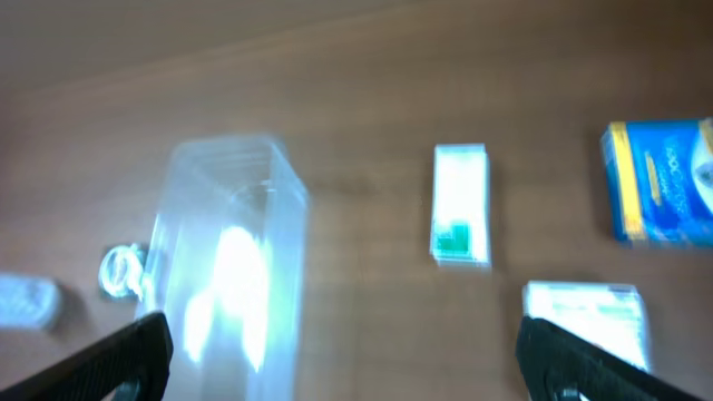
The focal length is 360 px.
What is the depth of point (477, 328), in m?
0.34
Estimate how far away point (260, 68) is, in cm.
54.7
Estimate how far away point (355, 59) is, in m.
0.51
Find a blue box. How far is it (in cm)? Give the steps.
Position in the image: (657, 150)
Edges: (657, 121), (657, 243)
Span in the image = 243 - 121 = 122 px
Physical span ≈ 11.8 cm
Depth = focal length · physical span / span in the image = 360 · 11.8 / 122 = 34.8 cm
